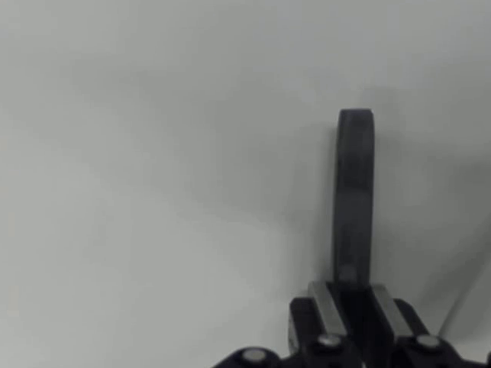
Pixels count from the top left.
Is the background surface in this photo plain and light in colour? Yes, the background surface is plain and pale grey.
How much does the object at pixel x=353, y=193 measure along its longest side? 0.052 meters
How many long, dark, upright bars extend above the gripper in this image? One bar.
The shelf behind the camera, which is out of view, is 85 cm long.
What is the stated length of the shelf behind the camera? 85 cm.
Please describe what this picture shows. A gripper at the bottom edge of the frame appears to be holding a long, narrow, dark object against a plain pale grey surface.
